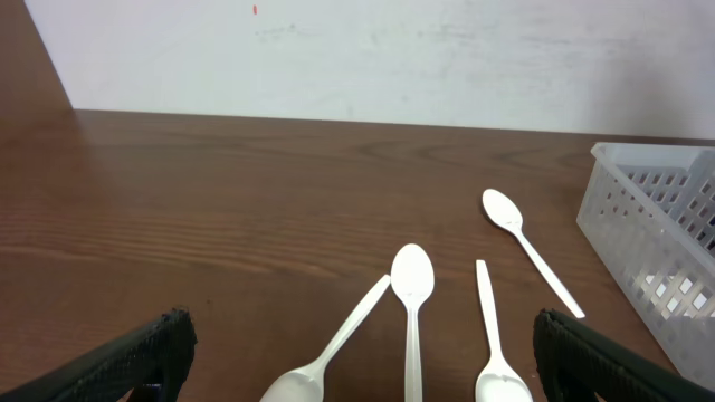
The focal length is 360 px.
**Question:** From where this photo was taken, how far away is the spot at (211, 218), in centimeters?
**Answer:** That's 39.7 centimeters.

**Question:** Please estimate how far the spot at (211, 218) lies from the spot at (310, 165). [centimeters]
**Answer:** Around 15.0 centimeters.

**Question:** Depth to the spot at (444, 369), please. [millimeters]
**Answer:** Close to 256 millimeters.

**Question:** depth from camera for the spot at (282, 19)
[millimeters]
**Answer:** Estimated at 526 millimeters.

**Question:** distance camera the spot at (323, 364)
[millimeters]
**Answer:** It's about 255 millimeters away.

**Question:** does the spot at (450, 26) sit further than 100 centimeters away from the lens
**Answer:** no

